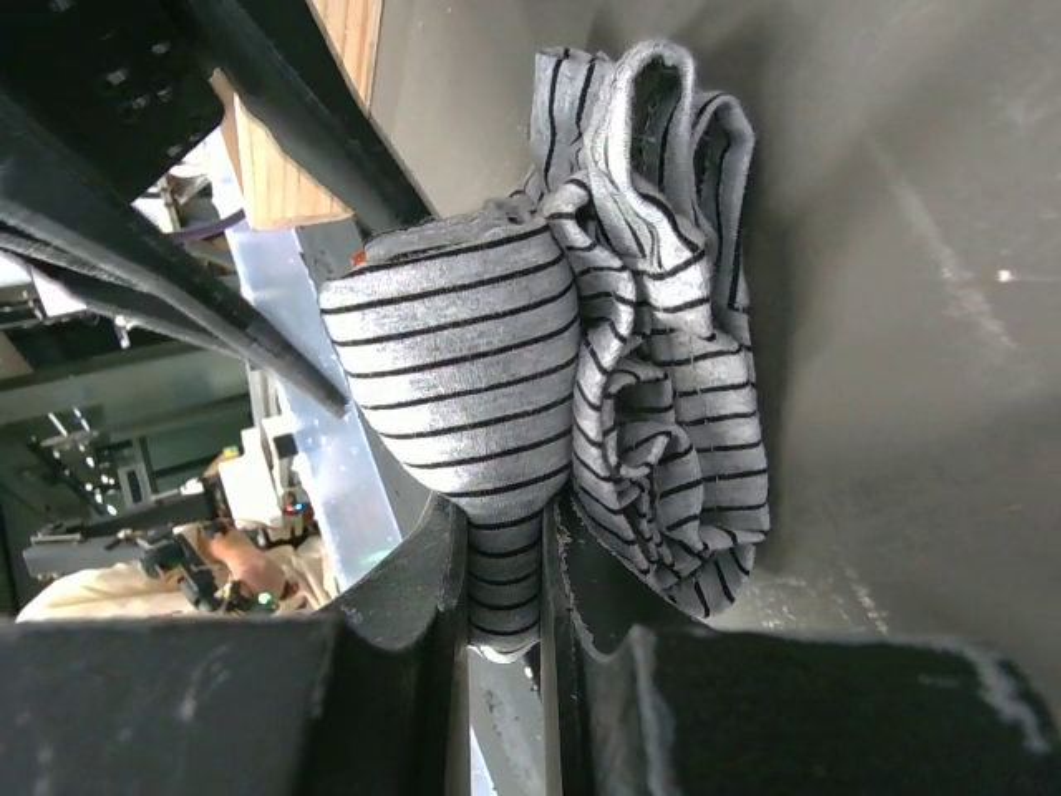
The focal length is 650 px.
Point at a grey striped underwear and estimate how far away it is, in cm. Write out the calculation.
Pixel: (539, 340)
Endpoints: (342, 360), (750, 344)
Span in pixels = sqrt((750 - 342)**2 + (360 - 344)**2) = 408 px
Actual span ~ 7.1 cm
Depth = focal length * actual span / span in pixels = 650 * 7.1 / 408 = 11.3 cm
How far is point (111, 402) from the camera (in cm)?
386.3
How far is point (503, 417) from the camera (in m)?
0.11
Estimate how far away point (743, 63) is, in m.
0.10
